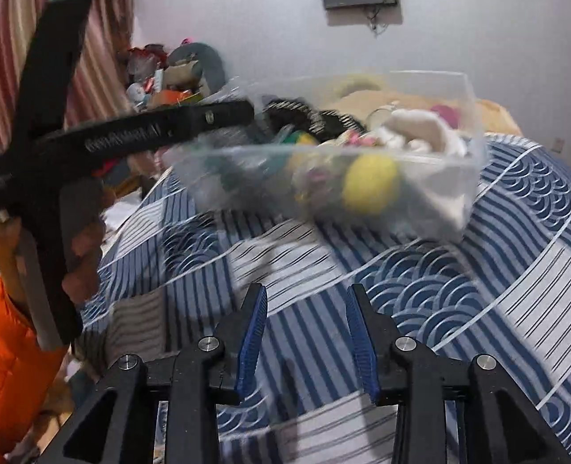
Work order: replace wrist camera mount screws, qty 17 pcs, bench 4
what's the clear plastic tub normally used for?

storing or holding loose items

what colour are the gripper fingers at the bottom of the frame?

black

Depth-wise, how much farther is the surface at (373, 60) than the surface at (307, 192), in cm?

105.0 centimetres

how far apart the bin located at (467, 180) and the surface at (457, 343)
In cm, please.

9.3 centimetres

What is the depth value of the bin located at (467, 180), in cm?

12.6 centimetres

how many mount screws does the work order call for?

17 pcs

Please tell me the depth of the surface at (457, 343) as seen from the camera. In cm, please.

12.5 centimetres

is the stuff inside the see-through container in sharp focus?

No, the contents look soft and blurry through the cloudy plastic.

